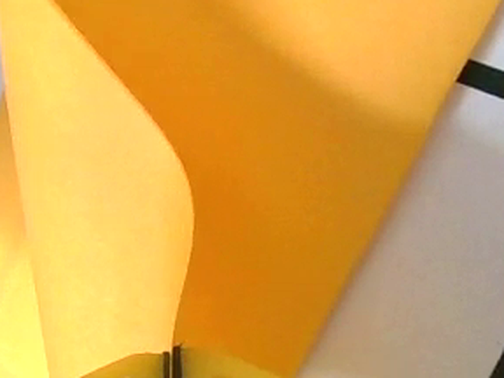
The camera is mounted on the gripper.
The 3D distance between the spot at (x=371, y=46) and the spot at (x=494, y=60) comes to 1.9 centimetres.
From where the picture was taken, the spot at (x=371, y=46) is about 11.7 centimetres away.
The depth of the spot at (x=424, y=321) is 11.5 centimetres.
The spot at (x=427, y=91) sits 11.4 centimetres from the camera.
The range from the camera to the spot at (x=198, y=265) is 12.7 centimetres.
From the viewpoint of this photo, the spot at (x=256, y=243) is 12.4 centimetres away.
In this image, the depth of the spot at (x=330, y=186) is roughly 12.0 centimetres.
